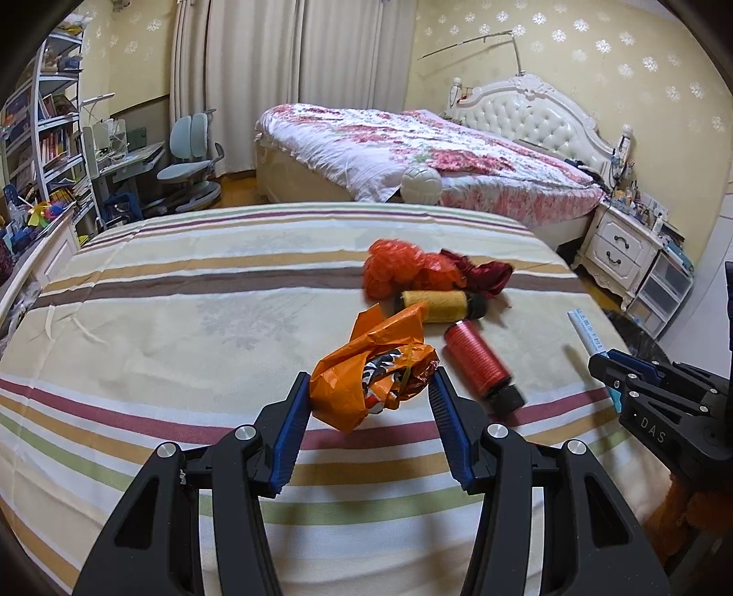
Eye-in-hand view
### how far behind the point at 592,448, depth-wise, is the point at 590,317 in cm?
11 centimeters

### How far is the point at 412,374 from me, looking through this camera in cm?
11 centimeters

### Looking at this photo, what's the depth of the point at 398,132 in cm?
102 centimeters

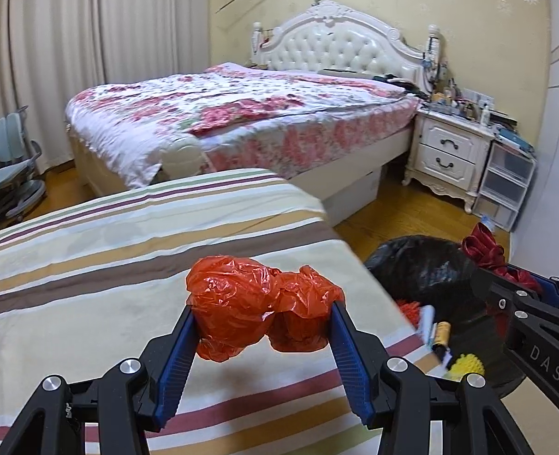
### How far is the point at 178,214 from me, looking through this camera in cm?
31 centimeters

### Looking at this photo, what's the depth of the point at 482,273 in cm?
14 centimeters

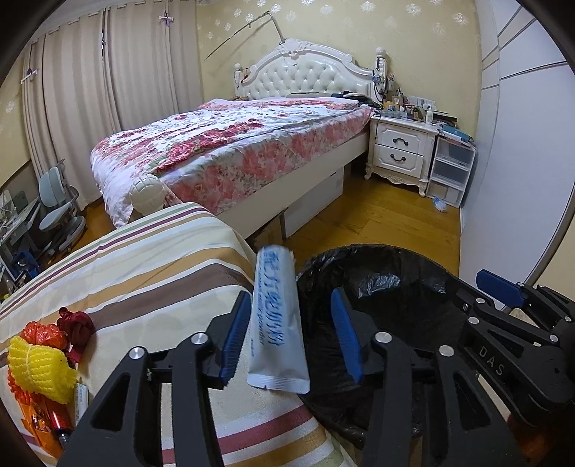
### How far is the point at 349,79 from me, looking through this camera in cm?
157 centimeters

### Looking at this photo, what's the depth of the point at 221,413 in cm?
11 centimeters

